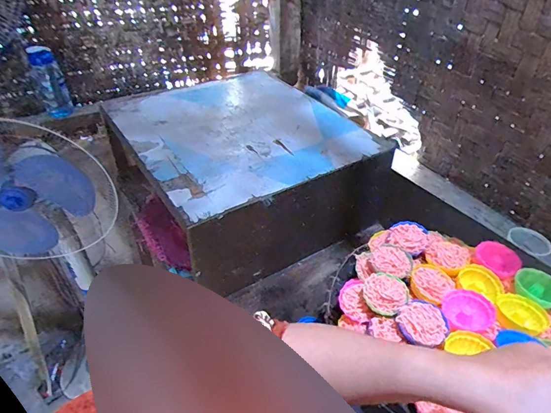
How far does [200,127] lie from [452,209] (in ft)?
2.12

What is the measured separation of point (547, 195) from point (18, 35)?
1.35 m

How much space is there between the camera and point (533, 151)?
0.83m

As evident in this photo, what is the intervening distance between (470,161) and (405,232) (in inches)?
19.61

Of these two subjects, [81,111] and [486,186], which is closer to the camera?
[486,186]

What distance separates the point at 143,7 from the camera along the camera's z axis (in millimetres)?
1190

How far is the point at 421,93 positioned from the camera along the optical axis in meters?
1.08

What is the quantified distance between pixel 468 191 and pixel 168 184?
0.76 meters

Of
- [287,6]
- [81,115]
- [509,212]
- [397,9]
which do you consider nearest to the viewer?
[509,212]

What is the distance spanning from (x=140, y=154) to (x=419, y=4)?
78.2 cm

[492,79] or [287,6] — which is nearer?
[492,79]

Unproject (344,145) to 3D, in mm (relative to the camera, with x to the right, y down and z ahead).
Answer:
(165, -147, 931)

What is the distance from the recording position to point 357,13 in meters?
1.16

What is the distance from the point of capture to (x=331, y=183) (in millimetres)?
854

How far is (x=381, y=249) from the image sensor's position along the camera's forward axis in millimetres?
580

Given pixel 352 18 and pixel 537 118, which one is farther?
pixel 352 18

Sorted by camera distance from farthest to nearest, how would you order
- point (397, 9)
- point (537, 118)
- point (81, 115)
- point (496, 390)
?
point (81, 115), point (397, 9), point (537, 118), point (496, 390)

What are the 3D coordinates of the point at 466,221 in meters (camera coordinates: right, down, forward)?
(0.457, 0.036, 0.926)

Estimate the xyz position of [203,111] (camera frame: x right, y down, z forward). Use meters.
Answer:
(-0.194, -0.258, 1.050)

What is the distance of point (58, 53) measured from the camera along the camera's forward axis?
43.71 inches

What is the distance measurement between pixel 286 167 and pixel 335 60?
2.297ft

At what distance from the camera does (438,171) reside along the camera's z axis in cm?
110.1

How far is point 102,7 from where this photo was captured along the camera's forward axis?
113.4 centimetres
